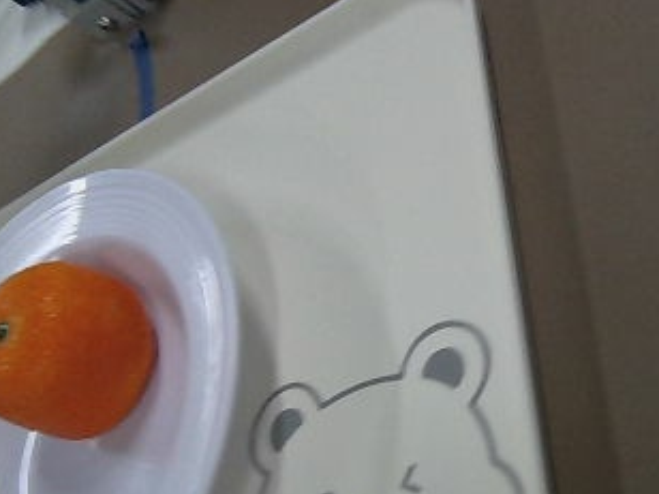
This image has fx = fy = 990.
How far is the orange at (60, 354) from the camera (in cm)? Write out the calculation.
Real span ≈ 6.8 cm
Edges: (31, 429), (94, 270)
Span in pixels = √((94 − 31)² + (429 − 270)²) = 171 px
Distance from the camera = focal length × real span ÷ span in pixels = 990 × 6.8 ÷ 171 = 39.4 cm
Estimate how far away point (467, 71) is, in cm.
37.3
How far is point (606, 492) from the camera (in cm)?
28.8
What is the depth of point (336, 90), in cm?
41.2
